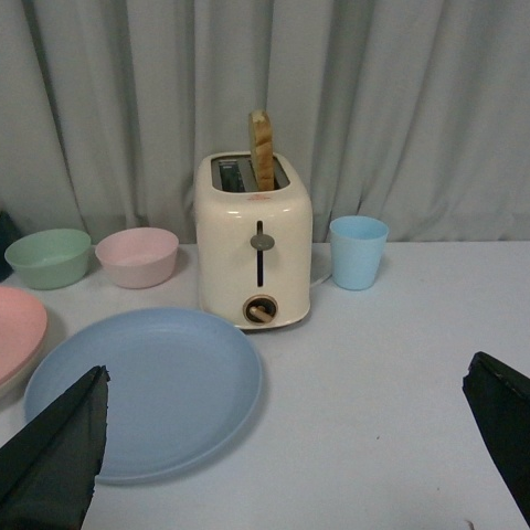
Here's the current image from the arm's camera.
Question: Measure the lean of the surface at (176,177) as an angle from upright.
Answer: Around 6 degrees

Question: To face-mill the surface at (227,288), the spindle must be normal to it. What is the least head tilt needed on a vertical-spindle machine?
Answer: Around 87 degrees

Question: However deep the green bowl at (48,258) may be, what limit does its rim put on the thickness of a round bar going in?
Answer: Around 104 mm

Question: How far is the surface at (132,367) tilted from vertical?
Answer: Around 89 degrees

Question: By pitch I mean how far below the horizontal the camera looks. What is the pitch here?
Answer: Around 30 degrees

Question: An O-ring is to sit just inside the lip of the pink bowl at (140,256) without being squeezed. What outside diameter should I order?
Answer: Around 106 mm

